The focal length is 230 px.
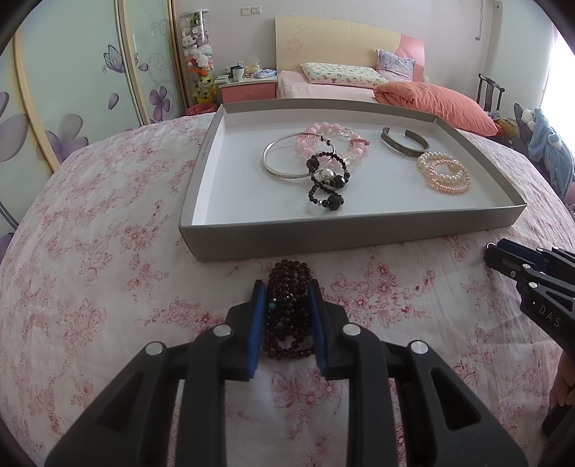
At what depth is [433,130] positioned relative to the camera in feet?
0.90

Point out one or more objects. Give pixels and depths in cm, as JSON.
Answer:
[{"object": "tray", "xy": [229, 248], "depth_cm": 12.9}]

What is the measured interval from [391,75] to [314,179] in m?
2.10

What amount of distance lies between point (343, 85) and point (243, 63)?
930 millimetres

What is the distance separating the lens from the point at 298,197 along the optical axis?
0.579 ft

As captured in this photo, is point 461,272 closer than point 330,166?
Yes

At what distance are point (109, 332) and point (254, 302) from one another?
107 millimetres

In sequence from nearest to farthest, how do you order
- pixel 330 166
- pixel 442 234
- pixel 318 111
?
pixel 442 234
pixel 330 166
pixel 318 111

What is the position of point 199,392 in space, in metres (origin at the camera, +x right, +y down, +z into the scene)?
(-0.024, 0.043, 0.047)

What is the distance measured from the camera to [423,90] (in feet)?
2.86

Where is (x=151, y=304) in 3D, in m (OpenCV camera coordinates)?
(-0.085, 0.045, 0.119)

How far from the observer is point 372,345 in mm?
66

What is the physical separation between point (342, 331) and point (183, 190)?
6.82 inches

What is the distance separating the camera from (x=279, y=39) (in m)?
1.39

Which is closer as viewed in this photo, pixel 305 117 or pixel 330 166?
pixel 330 166

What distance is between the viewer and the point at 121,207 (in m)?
0.17

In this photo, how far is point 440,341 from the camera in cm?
10.3

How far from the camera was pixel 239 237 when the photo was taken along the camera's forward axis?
0.398 feet
